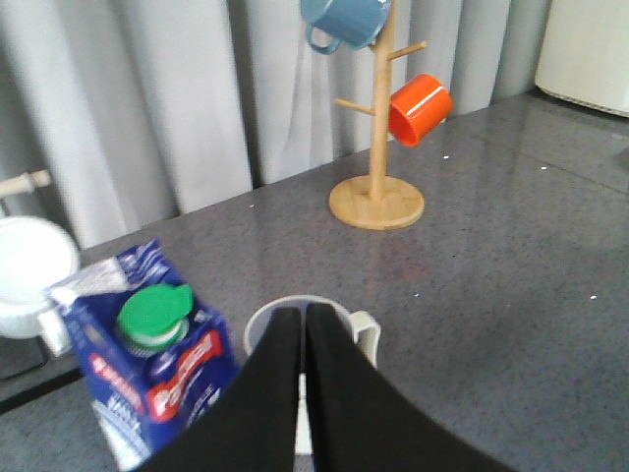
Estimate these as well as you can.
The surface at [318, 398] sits 3.2 in from the camera.
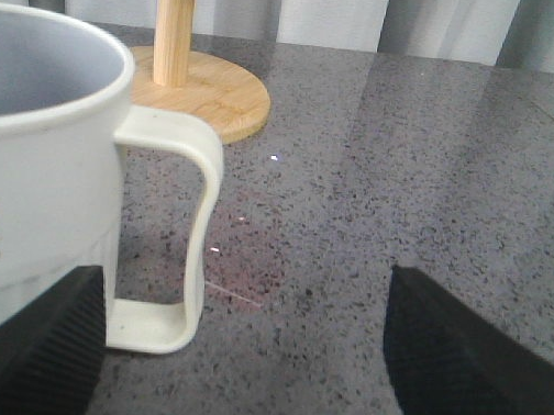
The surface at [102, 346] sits 4.6 in from the camera.
